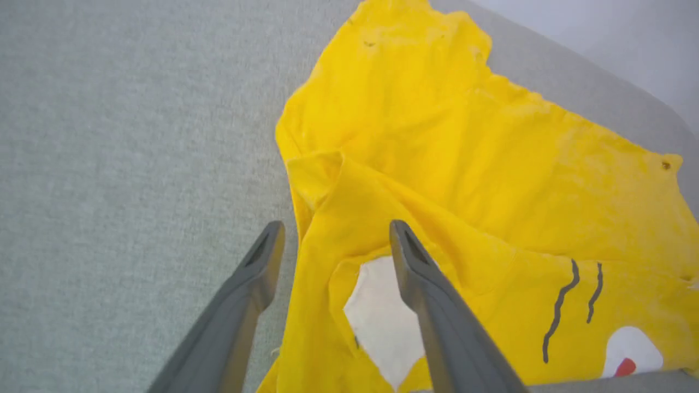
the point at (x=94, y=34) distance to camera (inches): 6.5
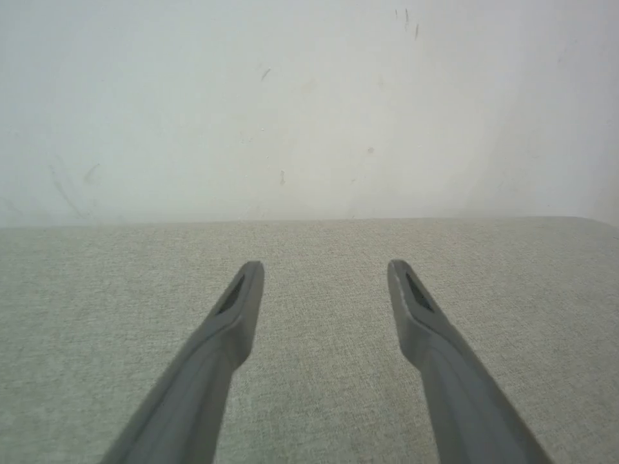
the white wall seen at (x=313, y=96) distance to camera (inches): 15.8
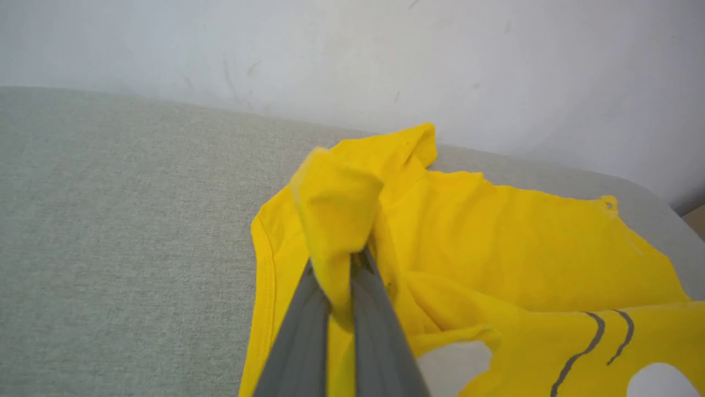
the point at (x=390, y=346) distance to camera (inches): 2.2
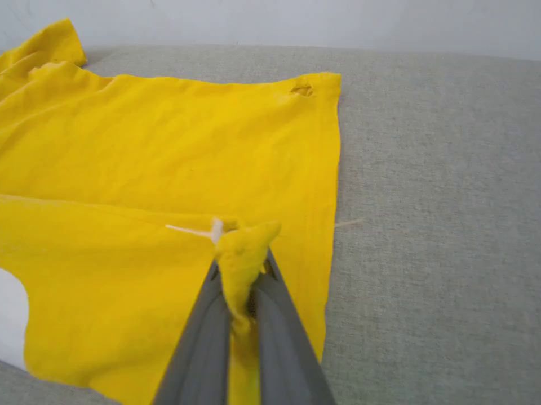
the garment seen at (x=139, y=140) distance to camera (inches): 8.3
